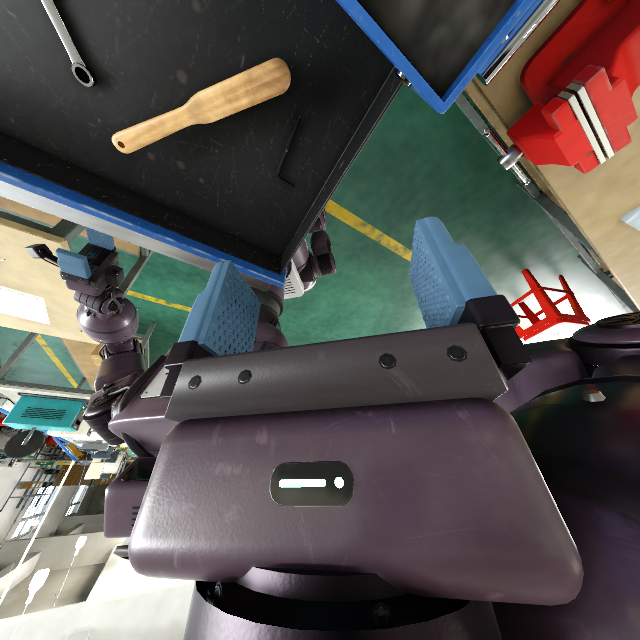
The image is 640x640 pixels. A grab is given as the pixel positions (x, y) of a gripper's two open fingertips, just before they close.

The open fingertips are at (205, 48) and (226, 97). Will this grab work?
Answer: No

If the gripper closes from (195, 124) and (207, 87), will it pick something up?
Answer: No

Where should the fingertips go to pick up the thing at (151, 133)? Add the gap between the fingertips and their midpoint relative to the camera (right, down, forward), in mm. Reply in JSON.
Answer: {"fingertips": [[187, 82], [212, 129]], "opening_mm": 50, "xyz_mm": [-166, -296, 312]}

